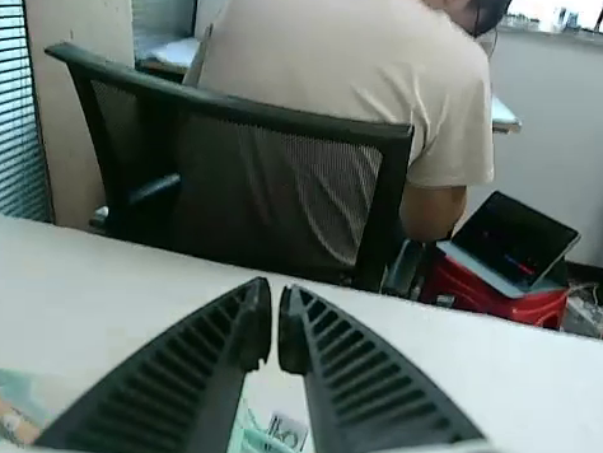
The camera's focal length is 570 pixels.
(1) Which one's nearer, the spot at pixel 160,325 or the spot at pixel 523,312? Tell me briefly.
Solution: Closer: the spot at pixel 160,325
(2) From the camera's viewpoint, is the spot at pixel 461,322 closer in than the spot at pixel 159,46?
Solution: yep
(3) Estimate the distance from the camera to the spot at pixel 519,241. Tell me briefly.
Solution: Estimated at 4.7 ft.
(4) Could you check which is nearer to the camera, the spot at pixel 167,178 or the spot at pixel 125,45? Answer in a sentence.
Solution: The spot at pixel 167,178 is nearer the lens.
(5) I want to know how far the spot at pixel 159,46 is from the spot at pixel 519,241. Tell me briefly.
Solution: Roughly 4.0 ft in a straight line.
(6) Estimate the distance that separates the spot at pixel 523,312 and the spot at pixel 167,178. Tell me briefly.
Solution: Around 3.1 ft.
